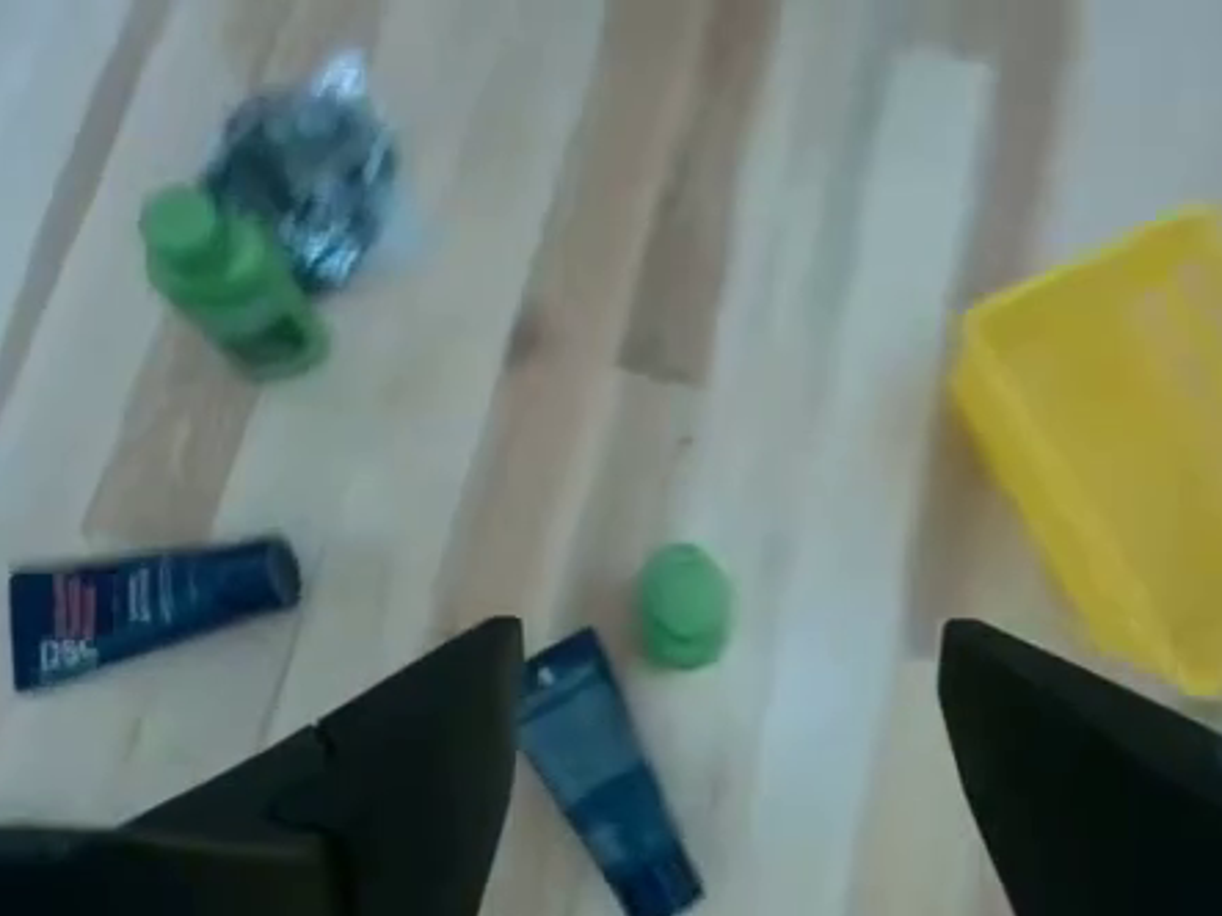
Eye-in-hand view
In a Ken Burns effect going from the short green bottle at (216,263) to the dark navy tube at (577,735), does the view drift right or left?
right
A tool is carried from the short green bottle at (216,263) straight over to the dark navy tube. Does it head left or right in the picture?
right
